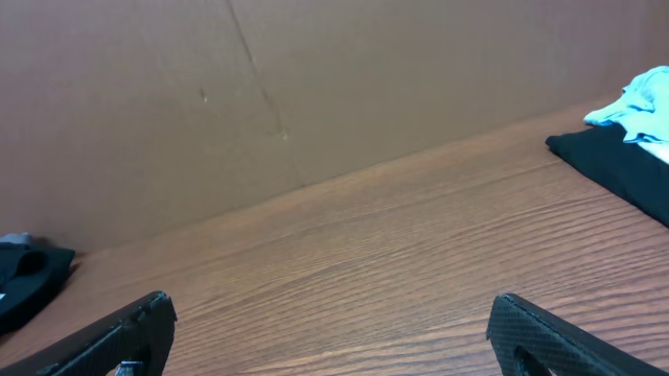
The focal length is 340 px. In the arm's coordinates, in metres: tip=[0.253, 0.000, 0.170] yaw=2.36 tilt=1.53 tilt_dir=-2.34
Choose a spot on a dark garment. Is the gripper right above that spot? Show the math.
Dark garment: pixel (617, 163)
Going straight down, the gripper lands: below the picture
Offset right in the picture ≈ 0.287 m
Offset up in the picture ≈ 0.294 m
Picture right, in the arm's axes = (cos(yaw), sin(yaw)) = (cos(2.36), sin(2.36)) = (-0.710, 0.704)
Picture up, in the arm's axes = (-sin(yaw), cos(yaw)) = (-0.704, -0.710)
Move = offset right × picture right + offset up × picture up = 0.287 × (-0.710, 0.704) + 0.294 × (-0.704, -0.710) = (-0.411, -0.007) m
New position = tip + move = (0.253, 0.000) + (-0.411, -0.007) = (-0.158, -0.007) m
Length of the move = √((-0.411)² + (-0.007)²) = 0.411 m
Lined up (within 0.02 m)? 0.411 ≥ 0.02, so no
